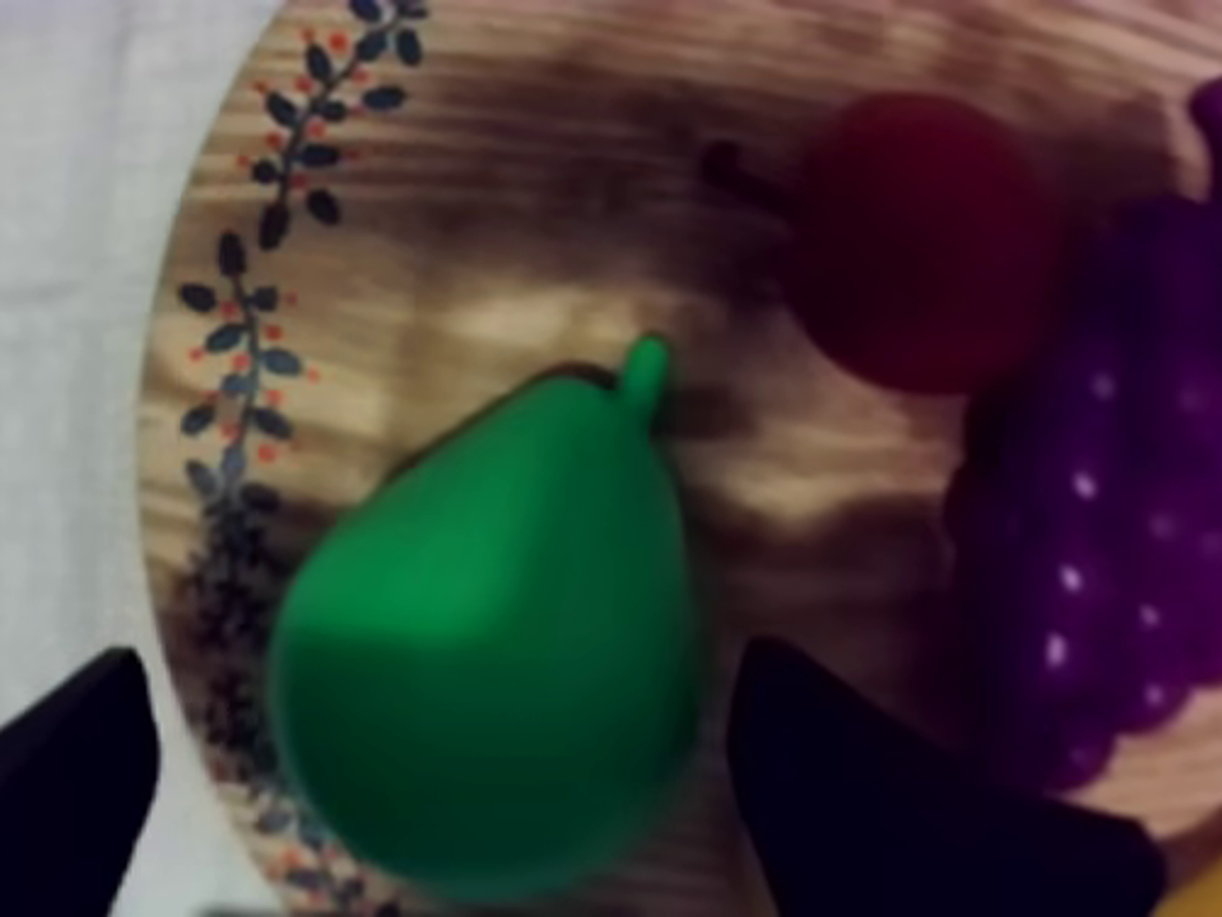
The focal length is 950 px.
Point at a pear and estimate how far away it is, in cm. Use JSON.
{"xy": [489, 647], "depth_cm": 11.8}
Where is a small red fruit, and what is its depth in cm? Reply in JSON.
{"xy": [923, 242], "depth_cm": 12.0}
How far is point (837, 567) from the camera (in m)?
0.161
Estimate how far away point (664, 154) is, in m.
0.159
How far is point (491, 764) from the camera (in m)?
0.119
